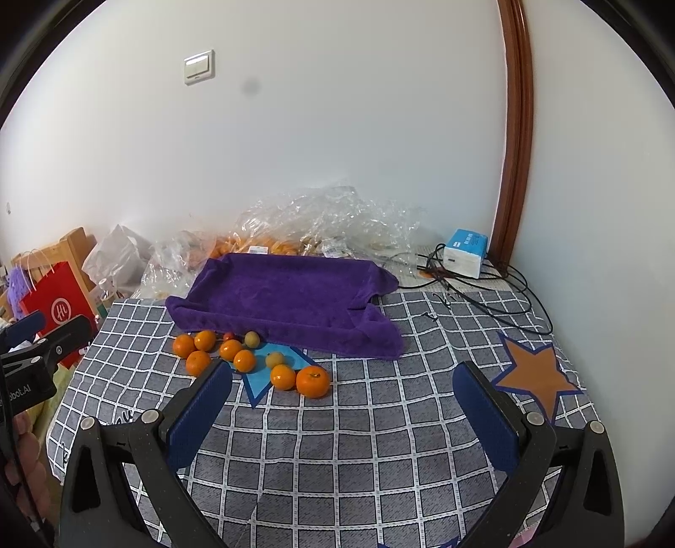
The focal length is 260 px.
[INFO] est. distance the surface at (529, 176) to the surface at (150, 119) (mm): 1026
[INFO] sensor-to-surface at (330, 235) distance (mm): 582
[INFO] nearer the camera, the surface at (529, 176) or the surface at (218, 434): surface at (218, 434)
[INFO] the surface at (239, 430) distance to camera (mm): 260
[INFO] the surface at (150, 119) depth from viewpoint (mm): 462
